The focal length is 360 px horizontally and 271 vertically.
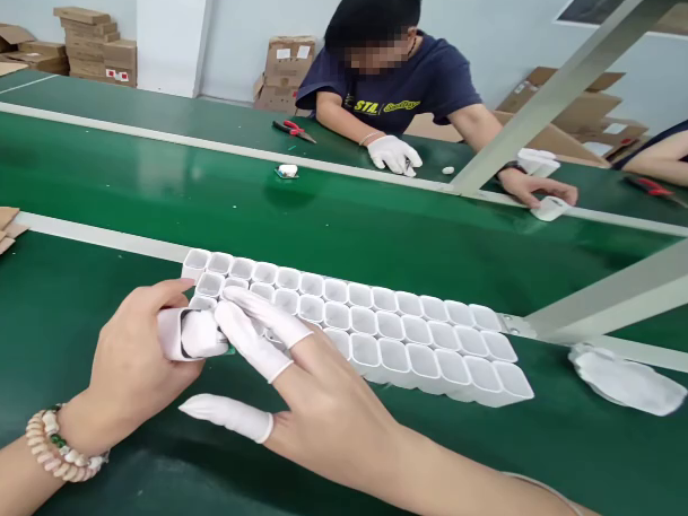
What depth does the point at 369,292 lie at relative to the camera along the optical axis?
464 millimetres

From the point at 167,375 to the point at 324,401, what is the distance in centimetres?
9.5

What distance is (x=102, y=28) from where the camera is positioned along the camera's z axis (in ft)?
7.221

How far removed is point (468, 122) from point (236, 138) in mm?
562

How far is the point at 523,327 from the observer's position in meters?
0.575

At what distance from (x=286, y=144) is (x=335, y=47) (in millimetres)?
350

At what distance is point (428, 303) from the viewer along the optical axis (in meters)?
0.486

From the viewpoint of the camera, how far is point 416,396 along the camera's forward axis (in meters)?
0.422

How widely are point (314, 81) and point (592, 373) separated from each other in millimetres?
1003

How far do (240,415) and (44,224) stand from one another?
0.425 m

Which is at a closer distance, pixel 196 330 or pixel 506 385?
pixel 196 330

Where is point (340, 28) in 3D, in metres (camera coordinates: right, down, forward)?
(-0.008, -0.700, 0.861)

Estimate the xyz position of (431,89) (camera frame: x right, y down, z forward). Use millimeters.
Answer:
(206, -580, 1067)

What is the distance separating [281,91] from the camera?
259.8 centimetres

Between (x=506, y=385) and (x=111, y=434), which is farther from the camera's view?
(x=506, y=385)

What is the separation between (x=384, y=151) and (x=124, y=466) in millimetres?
869

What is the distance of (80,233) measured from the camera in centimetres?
39.6

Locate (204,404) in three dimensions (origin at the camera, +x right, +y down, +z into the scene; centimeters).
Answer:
(-7.3, 10.7, 18.8)

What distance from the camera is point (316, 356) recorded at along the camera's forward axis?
0.690 feet

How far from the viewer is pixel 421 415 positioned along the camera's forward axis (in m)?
0.400
